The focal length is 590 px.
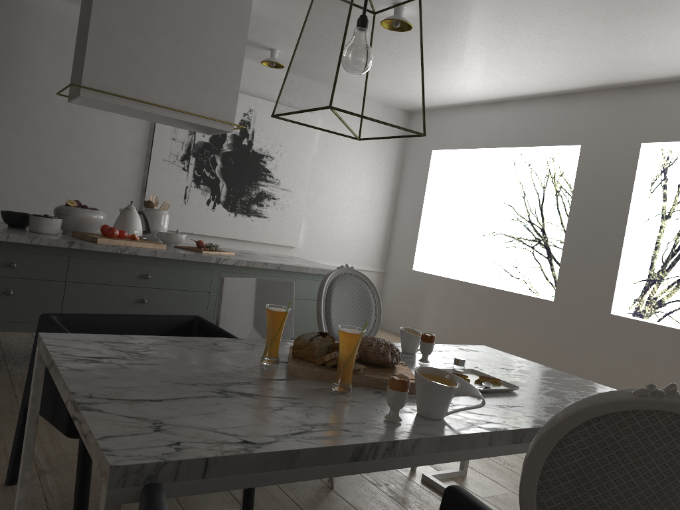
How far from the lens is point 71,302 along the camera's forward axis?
304 centimetres

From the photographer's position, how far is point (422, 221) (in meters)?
6.14

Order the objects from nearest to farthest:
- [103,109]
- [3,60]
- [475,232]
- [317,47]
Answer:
[317,47]
[103,109]
[3,60]
[475,232]

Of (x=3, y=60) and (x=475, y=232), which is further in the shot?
(x=475, y=232)

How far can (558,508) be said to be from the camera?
3.36 feet

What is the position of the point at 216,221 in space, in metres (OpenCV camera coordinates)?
(-1.12, -0.30, 5.34)

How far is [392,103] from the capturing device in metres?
6.15

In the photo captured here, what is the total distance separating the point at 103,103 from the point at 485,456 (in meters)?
3.21

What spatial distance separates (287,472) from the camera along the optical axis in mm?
1069

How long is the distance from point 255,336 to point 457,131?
406 centimetres

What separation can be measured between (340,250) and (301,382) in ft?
15.3

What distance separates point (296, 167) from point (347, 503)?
4000 millimetres

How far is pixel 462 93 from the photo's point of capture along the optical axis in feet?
17.4

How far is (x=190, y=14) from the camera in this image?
136 inches

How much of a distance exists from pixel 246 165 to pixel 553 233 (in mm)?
2845

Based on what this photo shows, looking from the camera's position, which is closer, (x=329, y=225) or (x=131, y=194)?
(x=131, y=194)

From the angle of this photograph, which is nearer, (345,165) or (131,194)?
(131,194)

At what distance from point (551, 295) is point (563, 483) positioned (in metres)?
4.46

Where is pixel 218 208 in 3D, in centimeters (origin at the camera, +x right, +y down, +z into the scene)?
(-110, -42, 534)

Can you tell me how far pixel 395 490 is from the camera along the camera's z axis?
7.67 ft

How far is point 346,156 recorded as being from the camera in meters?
6.07

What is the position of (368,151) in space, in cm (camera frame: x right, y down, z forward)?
(30, -110, 621)

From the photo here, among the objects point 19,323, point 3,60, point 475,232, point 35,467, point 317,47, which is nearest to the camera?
point 317,47
